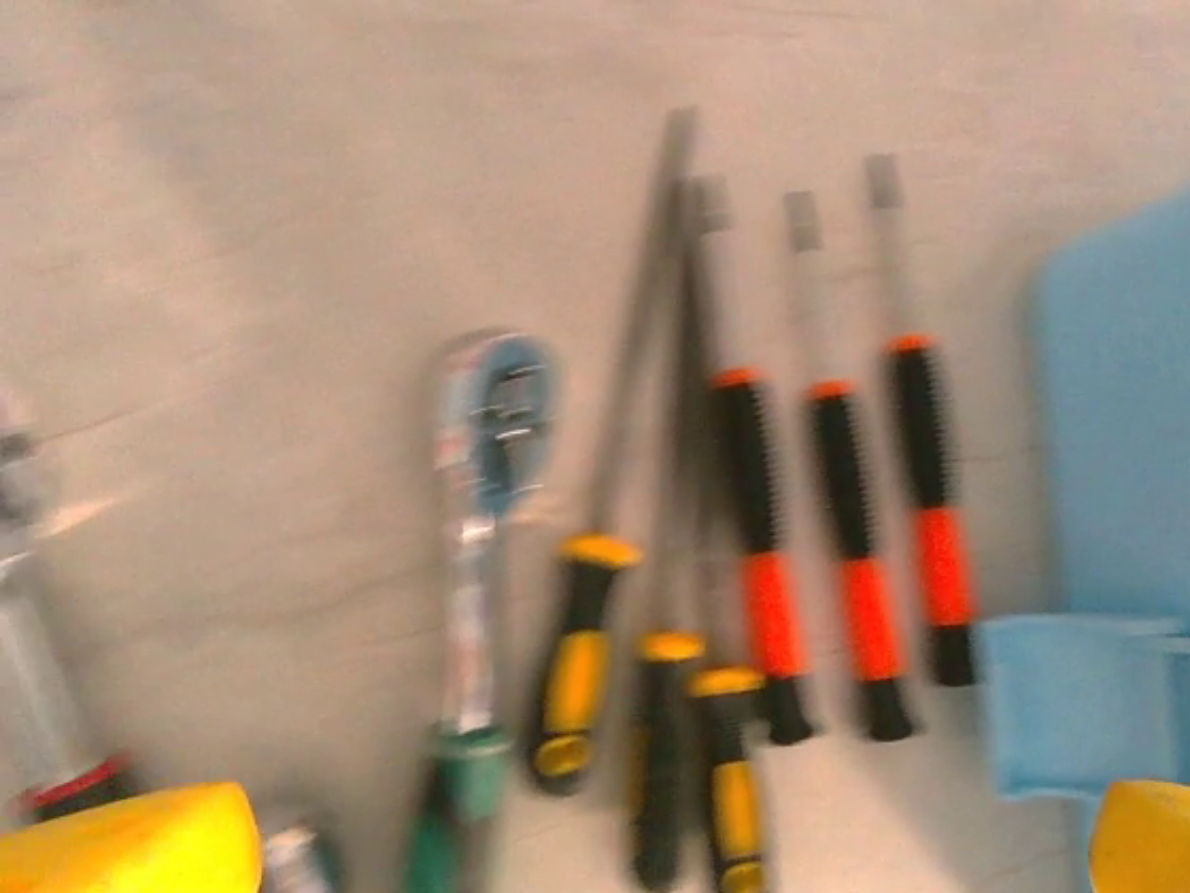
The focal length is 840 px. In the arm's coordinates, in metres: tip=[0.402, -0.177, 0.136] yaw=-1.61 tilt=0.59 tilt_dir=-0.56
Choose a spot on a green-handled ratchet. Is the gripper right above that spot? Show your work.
Green-handled ratchet: at (479, 617)
Spot straight below the gripper: (525, 689)
Offset right in the picture: about -0.011 m
Offset up in the picture: about 0.017 m
Picture right, in the arm's axes = (cos(yaw), sin(yaw)) = (cos(-1.61), sin(-1.61)) = (-0.039, -0.999)
Picture up, in the arm's axes = (-sin(yaw), cos(yaw)) = (0.999, -0.039)
Move = offset right * picture right + offset up * picture up = -0.011 * (-0.039, -0.999) + 0.017 * (0.999, -0.039) = (0.017, 0.010) m
Target = tip + move = (0.402, -0.177) + (0.017, 0.010) = (0.419, -0.167) m
Distance to move = sqrt(0.017^2 + 0.010^2) = 0.01972 m
Lined up (within 0.02 m)? 0.01972 < 0.02, so yes
